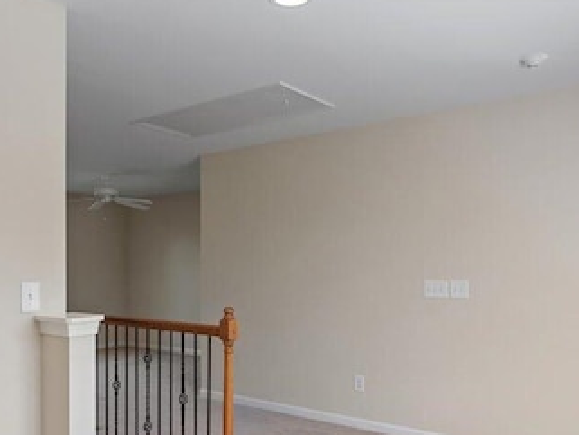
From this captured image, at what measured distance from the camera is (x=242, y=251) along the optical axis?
214 inches

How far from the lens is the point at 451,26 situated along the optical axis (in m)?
2.87

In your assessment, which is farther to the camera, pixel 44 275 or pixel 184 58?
pixel 184 58

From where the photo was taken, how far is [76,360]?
2.25 metres

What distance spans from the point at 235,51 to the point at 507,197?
83.7 inches

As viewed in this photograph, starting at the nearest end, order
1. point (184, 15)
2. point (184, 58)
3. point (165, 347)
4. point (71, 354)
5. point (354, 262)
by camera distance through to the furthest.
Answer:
1. point (71, 354)
2. point (184, 15)
3. point (184, 58)
4. point (354, 262)
5. point (165, 347)

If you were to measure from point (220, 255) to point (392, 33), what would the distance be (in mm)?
3165

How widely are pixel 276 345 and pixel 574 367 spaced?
2.39m

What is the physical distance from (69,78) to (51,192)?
1324 mm

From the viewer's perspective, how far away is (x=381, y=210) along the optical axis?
4.59 metres

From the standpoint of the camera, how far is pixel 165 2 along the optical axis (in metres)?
2.55

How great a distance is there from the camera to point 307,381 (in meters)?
4.86

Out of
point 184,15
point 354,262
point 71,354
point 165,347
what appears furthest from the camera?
point 165,347

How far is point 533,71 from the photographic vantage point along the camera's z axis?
352cm

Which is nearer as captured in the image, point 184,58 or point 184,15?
point 184,15

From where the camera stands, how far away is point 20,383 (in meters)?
2.26

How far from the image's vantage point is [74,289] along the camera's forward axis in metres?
8.88

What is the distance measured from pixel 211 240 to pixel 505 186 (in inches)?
110

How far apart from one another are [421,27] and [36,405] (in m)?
2.46

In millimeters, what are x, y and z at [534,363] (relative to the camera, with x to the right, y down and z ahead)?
(1613, 973, 3818)

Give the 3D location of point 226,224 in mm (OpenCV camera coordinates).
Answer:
(-622, 79, 5559)

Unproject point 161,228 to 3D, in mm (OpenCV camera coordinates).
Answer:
(-2129, 191, 9362)
